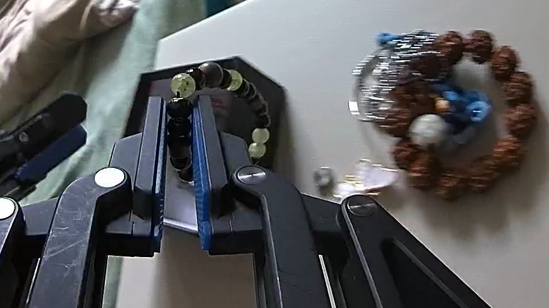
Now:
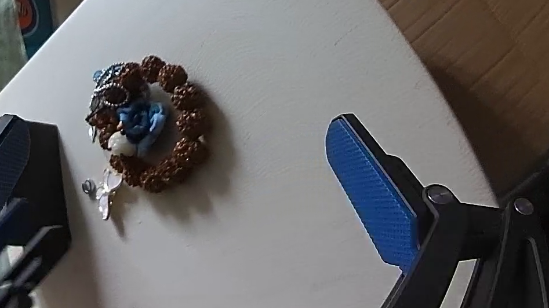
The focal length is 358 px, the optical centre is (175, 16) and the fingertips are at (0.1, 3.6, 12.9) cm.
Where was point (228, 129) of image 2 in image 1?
out of view
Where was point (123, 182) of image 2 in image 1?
[399, 181]
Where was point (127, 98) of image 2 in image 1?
[442, 75]
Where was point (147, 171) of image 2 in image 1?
[453, 172]
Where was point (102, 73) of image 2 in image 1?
[395, 37]
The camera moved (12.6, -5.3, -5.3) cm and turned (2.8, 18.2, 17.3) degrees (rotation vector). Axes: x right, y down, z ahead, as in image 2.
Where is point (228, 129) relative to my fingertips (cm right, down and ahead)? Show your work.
In image 1: out of view, so can't triangulate
Estimated depth ≈ 19.9 cm
Right of the camera ≈ 3.1 cm
Down from the camera ≈ 6.6 cm
From the fingertips = (right, down, depth) - fingertips = (3.1, 6.6, 19.9) - (0.1, 3.6, 12.9) = (3.0, 3.0, 7.0) cm
Would the fingertips close on that exact spot? no
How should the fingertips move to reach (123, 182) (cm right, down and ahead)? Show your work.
In image 1: (399, 181)
Lens distortion: too large to triangulate
Estimated depth ≈ 24.1 cm
Right of the camera ≈ -3.9 cm
Down from the camera ≈ 12.2 cm
From the fingertips = (right, down, depth) - fingertips = (-3.9, 12.2, 24.1) - (0.1, 3.6, 12.9) = (-4.0, 8.6, 11.2) cm
Would the fingertips close on that exact spot? no
